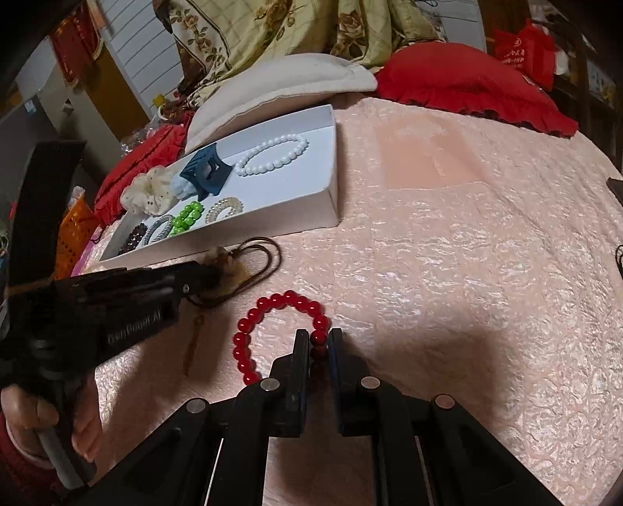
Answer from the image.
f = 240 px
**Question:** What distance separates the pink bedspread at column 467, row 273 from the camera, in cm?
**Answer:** 12.1 centimeters.

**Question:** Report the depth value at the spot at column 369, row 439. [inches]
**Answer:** 3.6 inches.

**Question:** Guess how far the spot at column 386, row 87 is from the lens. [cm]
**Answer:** 28.9 centimeters.

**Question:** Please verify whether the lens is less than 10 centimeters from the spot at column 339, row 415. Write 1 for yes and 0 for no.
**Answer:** 1

